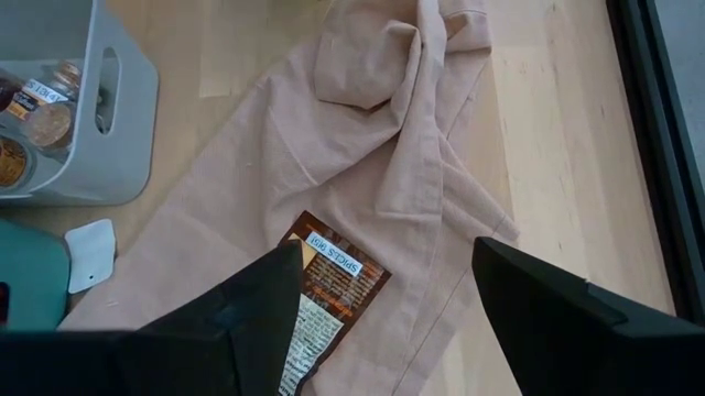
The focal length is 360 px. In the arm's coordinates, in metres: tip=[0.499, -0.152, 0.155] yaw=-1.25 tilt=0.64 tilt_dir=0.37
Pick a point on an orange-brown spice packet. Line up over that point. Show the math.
Orange-brown spice packet: at (325, 297)
Where the gripper would land: (376, 281)
Offset right in the picture: about -0.034 m
Offset up in the picture: about -0.011 m
Picture right, in the arm's axes = (cos(yaw), sin(yaw)) = (cos(-1.25), sin(-1.25)) = (0.315, -0.949)
Picture up, in the arm's axes = (-sin(yaw), cos(yaw)) = (0.949, 0.315)
Move = offset right * picture right + offset up * picture up = -0.034 * (0.315, -0.949) + (-0.011) * (0.949, 0.315) = (-0.021, 0.029) m
Target = tip + move = (0.499, -0.152) + (-0.021, 0.029) = (0.478, -0.123) m
Length of the move = sqrt((-0.021)^2 + 0.029^2) = 0.036 m
Lined up to begin with (within 0.02 m)? 0.036 >= 0.02, so no
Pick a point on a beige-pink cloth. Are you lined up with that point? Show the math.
Beige-pink cloth: at (375, 144)
Where the gripper would land: (376, 281)
Offset right in the picture: about 0.000 m
Offset up in the picture: about 0.091 m
Picture right, in the arm's axes = (cos(yaw), sin(yaw)) = (cos(-1.25), sin(-1.25)) = (0.315, -0.949)
Picture up, in the arm's axes = (-sin(yaw), cos(yaw)) = (0.949, 0.315)
Move = offset right * picture right + offset up * picture up = 0.000 * (0.315, -0.949) + 0.091 * (0.949, 0.315) = (0.086, 0.029) m
Target = tip + move = (0.499, -0.152) + (0.086, 0.029) = (0.585, -0.123) m
Length of the move = sqrt(0.086^2 + 0.029^2) = 0.091 m
Lined up (within 0.02 m)? 0.091 >= 0.02, so no
